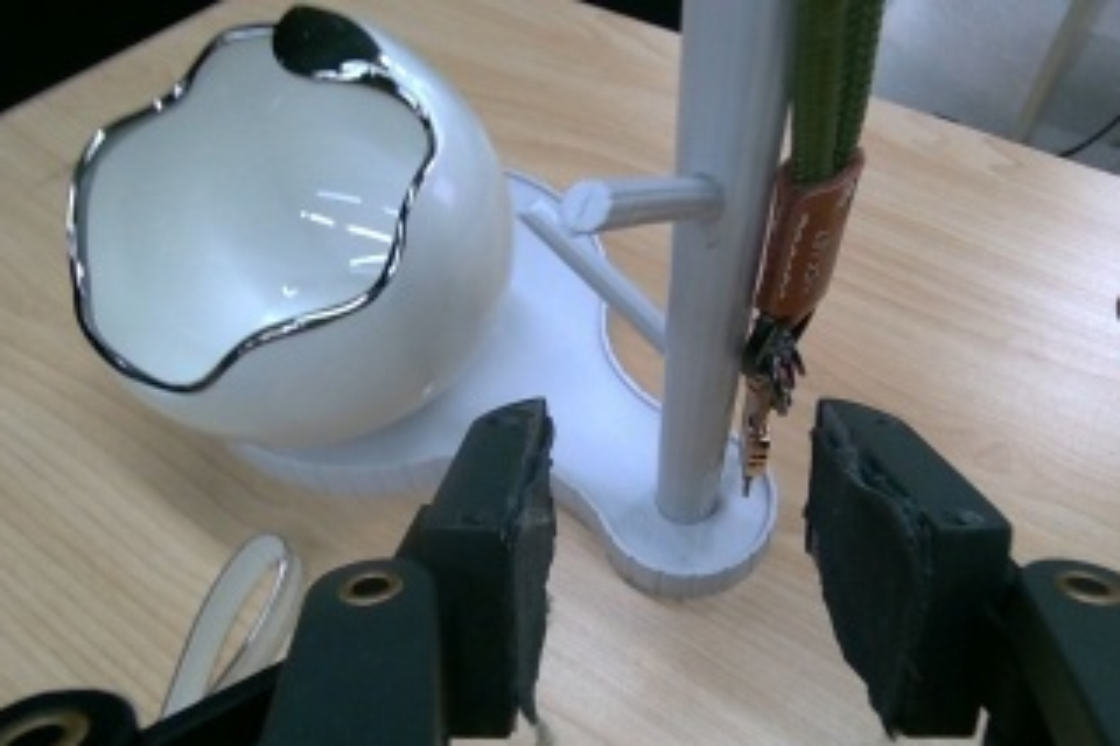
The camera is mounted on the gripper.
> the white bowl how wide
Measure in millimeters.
122 millimeters.
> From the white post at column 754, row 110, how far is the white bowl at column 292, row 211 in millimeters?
208 millimeters.
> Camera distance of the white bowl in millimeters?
276 millimeters.
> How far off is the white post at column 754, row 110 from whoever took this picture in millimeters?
125 millimeters.
